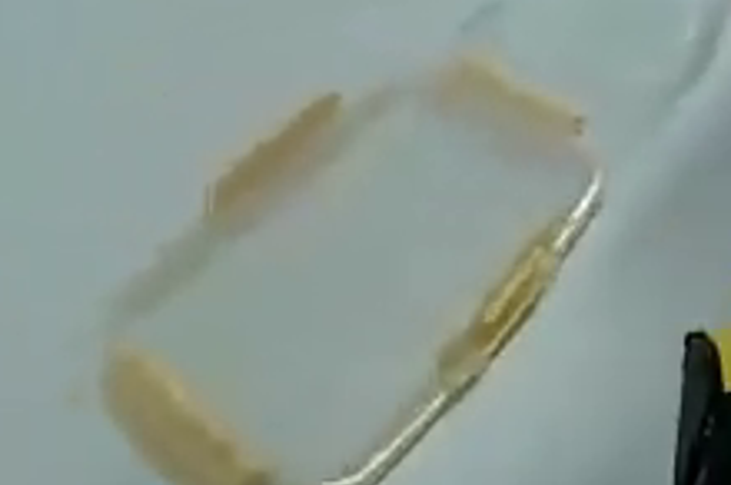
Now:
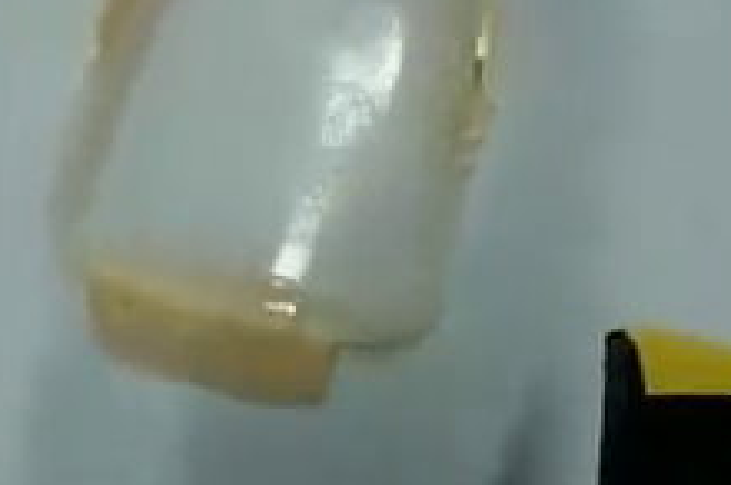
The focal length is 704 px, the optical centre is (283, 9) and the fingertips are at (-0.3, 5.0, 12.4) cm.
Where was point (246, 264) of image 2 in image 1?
[229, 392]
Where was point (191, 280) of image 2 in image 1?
[186, 386]
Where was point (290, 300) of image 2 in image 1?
[242, 427]
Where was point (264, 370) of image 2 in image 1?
[200, 471]
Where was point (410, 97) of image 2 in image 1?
[431, 332]
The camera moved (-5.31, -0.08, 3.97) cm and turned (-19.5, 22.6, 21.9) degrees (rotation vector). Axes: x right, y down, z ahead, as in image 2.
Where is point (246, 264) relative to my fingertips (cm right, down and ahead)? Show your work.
Same point in image 1: (229, 392)
Lens distortion: too large to triangulate
Depth ≈ 17.5 cm
Right of the camera ≈ -1.0 cm
Down from the camera ≈ 6.6 cm
From the fingertips = (right, down, depth) − fingertips = (-1.0, 6.6, 17.5) − (-0.3, 5.0, 12.4) = (-0.7, 1.6, 5.1) cm
Between the fingers? no
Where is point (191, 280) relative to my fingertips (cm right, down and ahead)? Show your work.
Same point in image 1: (186, 386)
Lens distortion: too large to triangulate
Depth ≈ 17.3 cm
Right of the camera ≈ -2.4 cm
Down from the camera ≈ 7.1 cm
From the fingertips = (right, down, depth) − fingertips = (-2.4, 7.1, 17.3) − (-0.3, 5.0, 12.4) = (-2.1, 2.1, 4.9) cm
Between the fingers? no
